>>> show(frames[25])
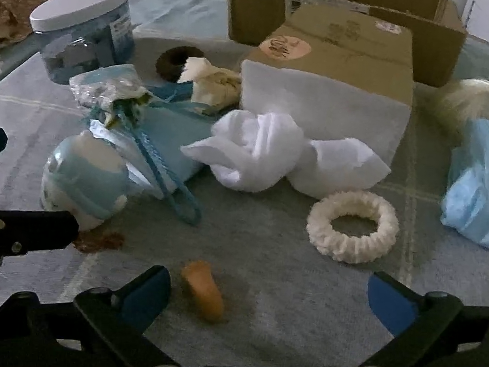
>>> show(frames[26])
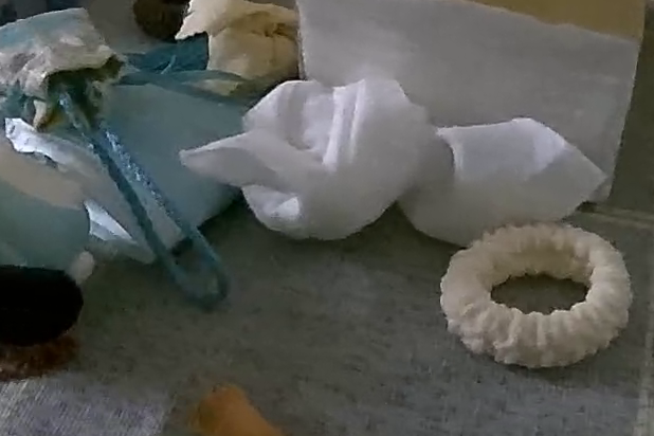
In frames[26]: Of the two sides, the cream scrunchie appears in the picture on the right.
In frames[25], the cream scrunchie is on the right.
